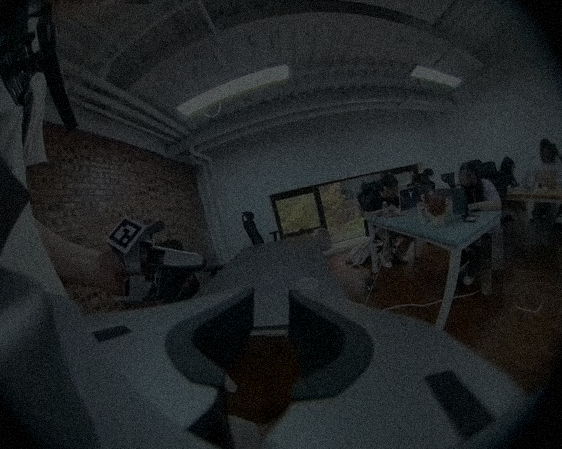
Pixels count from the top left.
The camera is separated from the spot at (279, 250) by 4 ft.
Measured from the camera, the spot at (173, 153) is 6 ft away.
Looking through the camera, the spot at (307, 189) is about 9 ft away.
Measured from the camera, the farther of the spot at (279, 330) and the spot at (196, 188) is the spot at (196, 188).
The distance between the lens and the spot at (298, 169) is 9 ft.
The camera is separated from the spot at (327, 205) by 9 ft.
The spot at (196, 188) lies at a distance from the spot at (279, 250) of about 8 ft.
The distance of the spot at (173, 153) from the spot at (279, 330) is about 9 ft.
